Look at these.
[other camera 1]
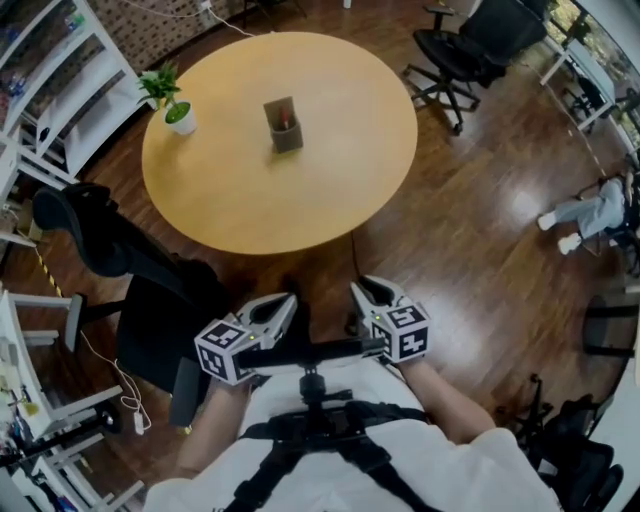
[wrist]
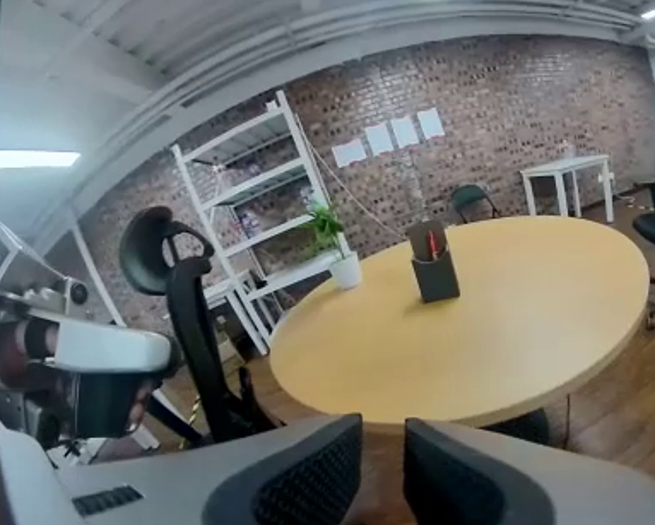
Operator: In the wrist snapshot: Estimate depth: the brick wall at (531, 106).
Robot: 7.0 ft.
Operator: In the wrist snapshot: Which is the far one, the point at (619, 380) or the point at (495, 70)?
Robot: The point at (495, 70).
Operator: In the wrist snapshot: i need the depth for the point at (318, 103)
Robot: 7.9 ft.
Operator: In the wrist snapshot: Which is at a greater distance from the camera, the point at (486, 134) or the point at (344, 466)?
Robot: The point at (486, 134).
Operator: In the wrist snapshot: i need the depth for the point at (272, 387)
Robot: 5.8 ft.
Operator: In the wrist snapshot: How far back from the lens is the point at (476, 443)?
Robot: 0.2 ft.
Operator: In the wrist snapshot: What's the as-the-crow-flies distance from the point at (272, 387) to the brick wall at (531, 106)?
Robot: 12.5 ft.
